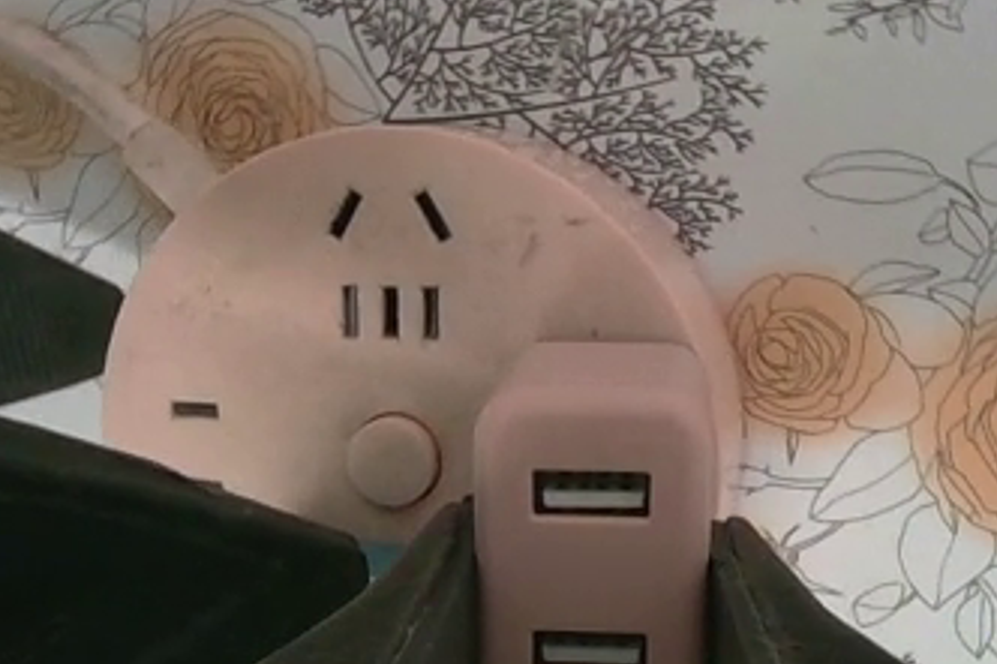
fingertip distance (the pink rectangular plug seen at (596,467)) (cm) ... 3
